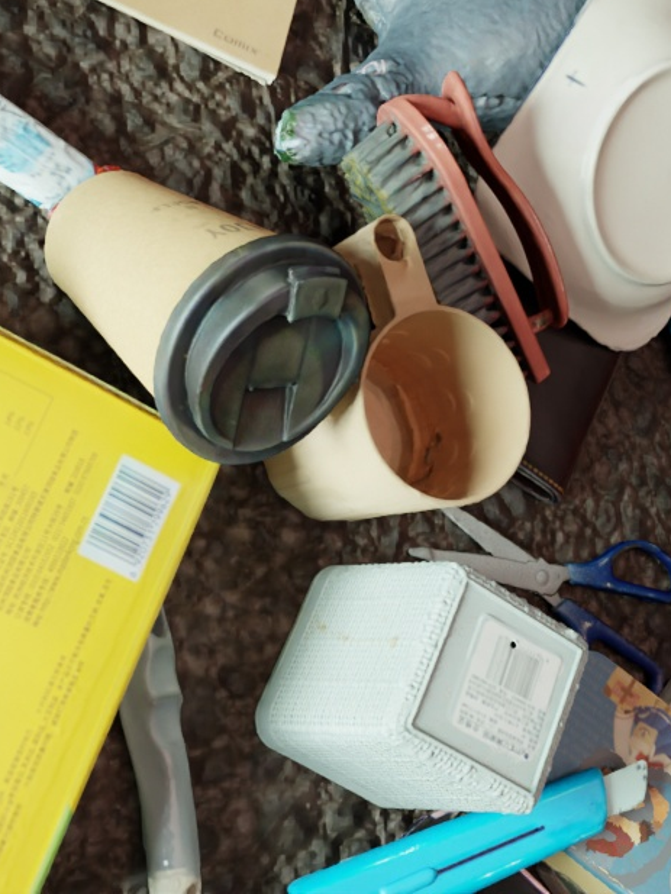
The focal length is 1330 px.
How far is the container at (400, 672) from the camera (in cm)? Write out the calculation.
Edges: (288, 634), (555, 754)
True size parallel to the image plane: about 12.5 cm
Apparent size = sqrt((555 - 288)^2 + (754 - 634)^2) = 293 px
Distance from the camera = focal length * true size / apparent size = 1330 * 12.5 / 293 = 56.7 cm
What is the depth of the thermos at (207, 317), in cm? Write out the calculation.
Edges: (90, 173), (296, 443)
True size parallel to the image plane: about 13.5 cm
Apparent size = sqrt((296 - 90)^2 + (443 - 173)^2) = 340 px
Distance from the camera = focal length * true size / apparent size = 1330 * 13.5 / 340 = 52.8 cm
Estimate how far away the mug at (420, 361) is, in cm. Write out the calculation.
Edges: (397, 216), (397, 515)
True size parallel to the image plane: about 13.3 cm
Apparent size = 515 - 216 = 299 px
Distance from the camera = focal length * true size / apparent size = 1330 * 13.3 / 299 = 59.2 cm
